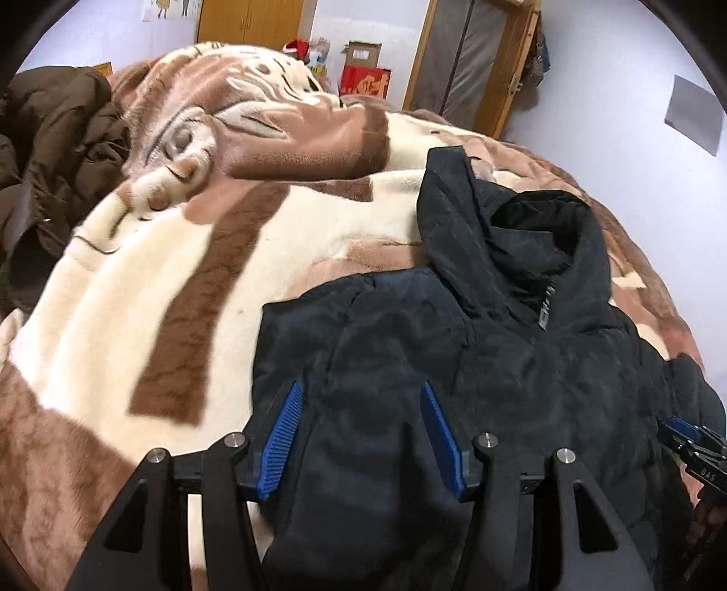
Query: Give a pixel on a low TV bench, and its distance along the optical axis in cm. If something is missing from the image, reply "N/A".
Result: N/A
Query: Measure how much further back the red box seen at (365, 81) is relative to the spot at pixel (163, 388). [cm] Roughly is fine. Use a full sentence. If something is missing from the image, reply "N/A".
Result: Measured from the camera, the red box seen at (365, 81) sits behind the spot at pixel (163, 388) by 158 centimeters.
